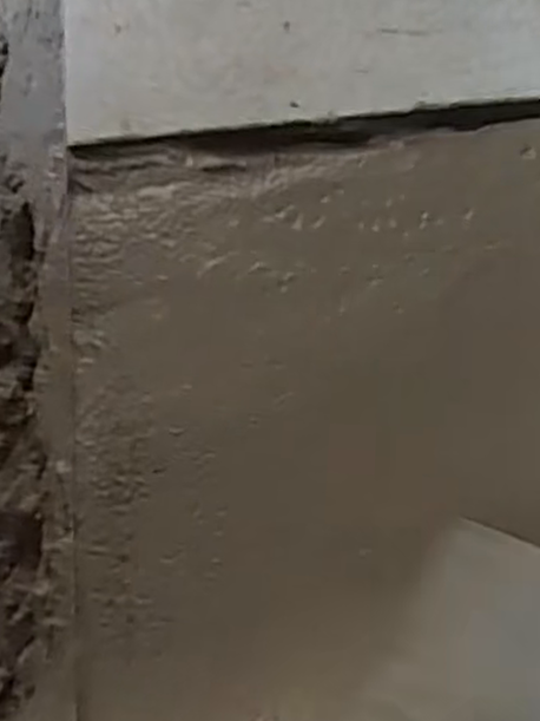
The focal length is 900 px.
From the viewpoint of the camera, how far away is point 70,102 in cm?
53.6

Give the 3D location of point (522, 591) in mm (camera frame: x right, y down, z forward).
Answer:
(119, 105, 430)

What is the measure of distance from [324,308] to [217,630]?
0.560ft

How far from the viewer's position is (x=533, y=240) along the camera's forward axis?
0.510 m

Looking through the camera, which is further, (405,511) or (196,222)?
(196,222)

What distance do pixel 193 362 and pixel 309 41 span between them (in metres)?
0.216

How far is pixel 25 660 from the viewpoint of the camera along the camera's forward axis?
1.601 ft

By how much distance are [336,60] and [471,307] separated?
17.8 cm

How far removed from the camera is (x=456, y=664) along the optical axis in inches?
16.97

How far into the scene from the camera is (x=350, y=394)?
0.486 meters

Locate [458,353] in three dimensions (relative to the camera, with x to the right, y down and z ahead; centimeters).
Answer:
(10.4, -0.5, 49.1)

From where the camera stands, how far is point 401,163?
0.529 meters

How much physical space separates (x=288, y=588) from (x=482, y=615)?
9.4 cm

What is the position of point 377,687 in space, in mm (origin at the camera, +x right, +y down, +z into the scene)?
(51, 148, 439)

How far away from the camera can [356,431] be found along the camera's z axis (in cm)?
48.0

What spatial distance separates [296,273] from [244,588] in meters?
0.167

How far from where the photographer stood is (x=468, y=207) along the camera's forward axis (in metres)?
0.515

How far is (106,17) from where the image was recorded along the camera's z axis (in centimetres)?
55.6

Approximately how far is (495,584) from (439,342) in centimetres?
12.8
